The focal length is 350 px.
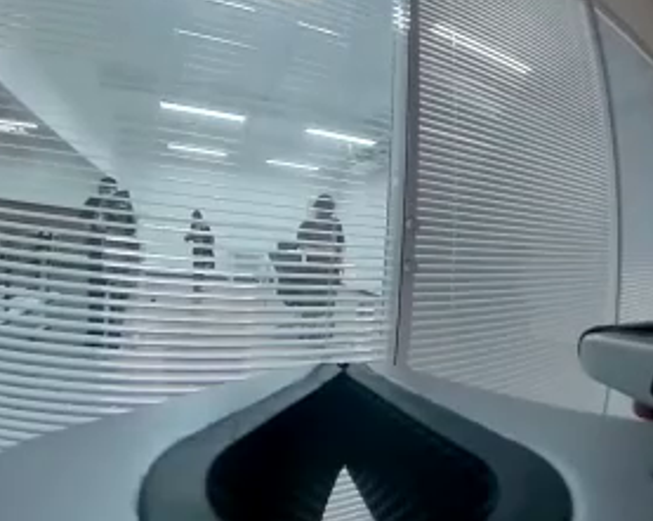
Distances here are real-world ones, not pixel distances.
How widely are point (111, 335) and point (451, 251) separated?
0.583m

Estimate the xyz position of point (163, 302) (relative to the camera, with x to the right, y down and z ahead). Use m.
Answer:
(-0.226, 0.063, 0.479)

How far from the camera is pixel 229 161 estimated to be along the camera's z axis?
1.646 feet

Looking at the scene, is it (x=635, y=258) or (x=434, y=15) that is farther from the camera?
(x=635, y=258)

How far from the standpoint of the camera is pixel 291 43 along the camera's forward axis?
1.704ft

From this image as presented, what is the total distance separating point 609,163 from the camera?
34.20 inches

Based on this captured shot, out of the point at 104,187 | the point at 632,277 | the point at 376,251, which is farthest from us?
the point at 632,277

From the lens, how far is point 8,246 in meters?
0.392

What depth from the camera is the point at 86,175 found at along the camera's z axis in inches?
16.75

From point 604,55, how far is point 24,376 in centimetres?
161.6

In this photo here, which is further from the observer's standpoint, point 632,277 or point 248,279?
point 632,277

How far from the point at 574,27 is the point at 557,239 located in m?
0.702

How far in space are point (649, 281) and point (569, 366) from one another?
0.491m

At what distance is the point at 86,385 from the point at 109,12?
0.540 meters

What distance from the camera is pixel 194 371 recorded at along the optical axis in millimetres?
495

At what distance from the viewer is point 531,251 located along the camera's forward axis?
74.5 centimetres

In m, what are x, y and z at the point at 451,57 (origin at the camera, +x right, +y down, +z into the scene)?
(0.264, -0.421, 0.643)

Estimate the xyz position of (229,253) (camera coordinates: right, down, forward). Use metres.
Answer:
(-0.141, -0.008, 0.512)

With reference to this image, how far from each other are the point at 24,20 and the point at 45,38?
0.052m

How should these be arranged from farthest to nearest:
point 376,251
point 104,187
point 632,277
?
point 632,277 > point 376,251 > point 104,187

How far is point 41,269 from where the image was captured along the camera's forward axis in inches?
16.24

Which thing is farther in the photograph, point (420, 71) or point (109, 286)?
point (420, 71)

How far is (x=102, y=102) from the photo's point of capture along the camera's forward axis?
42.2 centimetres
